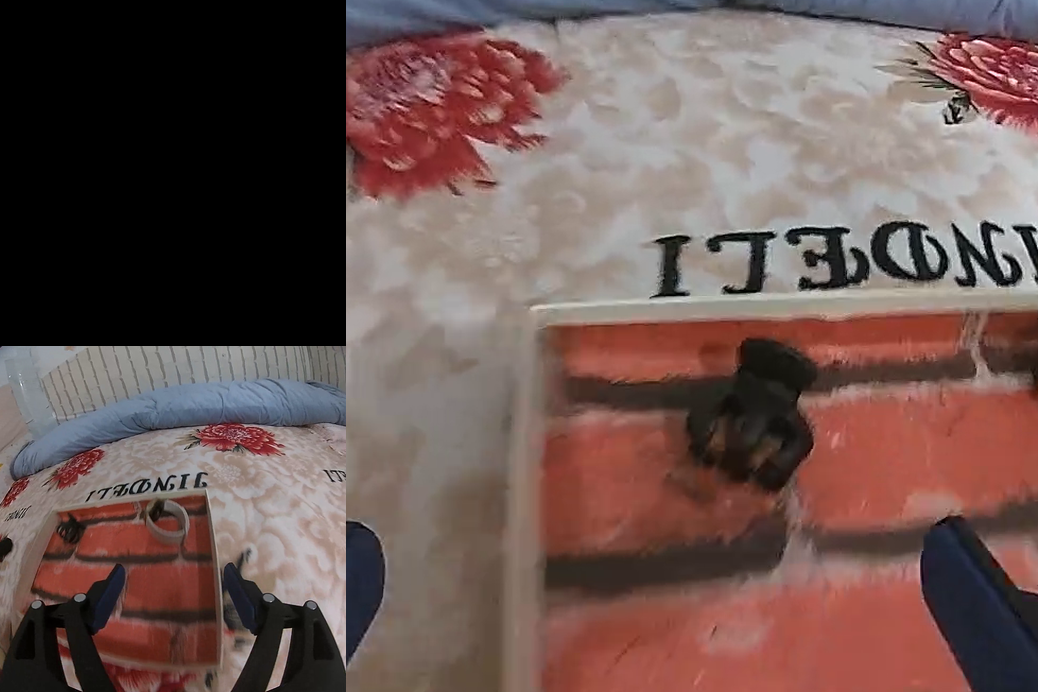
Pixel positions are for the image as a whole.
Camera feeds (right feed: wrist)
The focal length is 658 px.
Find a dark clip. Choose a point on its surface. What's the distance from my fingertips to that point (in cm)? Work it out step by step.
Where the fingertips would meet: at (647, 514), depth: about 13.1 cm
Dark clip: at (749, 416), depth: about 23.7 cm
Forward = object depth - fingertip depth = 23.7 - 13.1 = 10.6 cm
Right of the fingertips: about 3.7 cm
Down from the fingertips: about -0.8 cm
Total distance = sqrt(forward^2 + right^2 + down^2) = sqrt(10.6^2 + 3.7^2 + (-0.8)^2) = 11.3 cm
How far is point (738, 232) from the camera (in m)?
0.352
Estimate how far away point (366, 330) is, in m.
0.303
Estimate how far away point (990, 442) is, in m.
0.260
